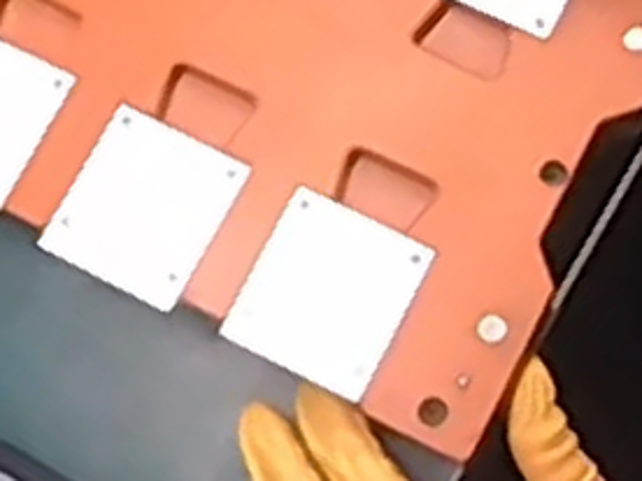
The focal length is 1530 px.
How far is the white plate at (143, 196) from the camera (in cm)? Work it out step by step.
Edge pixels: (184, 133), (103, 281)
Actual size ≈ 4.9 cm
Size in pixels = √((184 - 103)² + (281 - 133)²) = 169 px
Distance = focal length · actual size / size in pixels = 1530 · 4.9 / 169 = 44.4 cm
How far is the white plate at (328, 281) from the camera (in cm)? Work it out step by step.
Edge pixels: (364, 214), (286, 370)
Actual size ≈ 4.9 cm
Size in pixels = √((364 - 286)² + (370 - 214)²) = 174 px
Distance = focal length · actual size / size in pixels = 1530 · 4.9 / 174 = 43.1 cm
